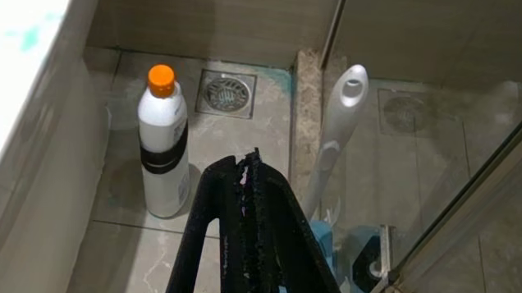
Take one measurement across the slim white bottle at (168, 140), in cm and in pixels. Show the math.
True span ≈ 6.0 cm
Edge pixels: (140, 142), (186, 140)
Span in the image = √((186 − 140)² + (142 − 140)²) = 46 px
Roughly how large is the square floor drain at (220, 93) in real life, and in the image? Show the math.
True span ≈ 10.0 cm
Edge pixels: (199, 91), (253, 97)
Span in the image = √((253 − 199)² + (97 − 91)²) = 54 px
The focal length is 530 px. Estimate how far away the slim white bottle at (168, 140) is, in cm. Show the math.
Depth = focal length × true span ÷ span in the image = 530 × 6.0 ÷ 46 = 69.1 cm
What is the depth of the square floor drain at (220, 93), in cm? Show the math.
Depth = focal length × true span ÷ span in the image = 530 × 10.0 ÷ 54 = 98.1 cm
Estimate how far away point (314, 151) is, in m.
0.837
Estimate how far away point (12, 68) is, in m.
0.435
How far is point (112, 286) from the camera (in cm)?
77.7
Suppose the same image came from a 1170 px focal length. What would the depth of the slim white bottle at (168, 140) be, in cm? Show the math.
Depth = focal length × true span ÷ span in the image = 1170 × 6.0 ÷ 46 = 152.6 cm
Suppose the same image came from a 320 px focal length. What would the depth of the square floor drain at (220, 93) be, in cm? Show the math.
Depth = focal length × true span ÷ span in the image = 320 × 10.0 ÷ 54 = 59.3 cm
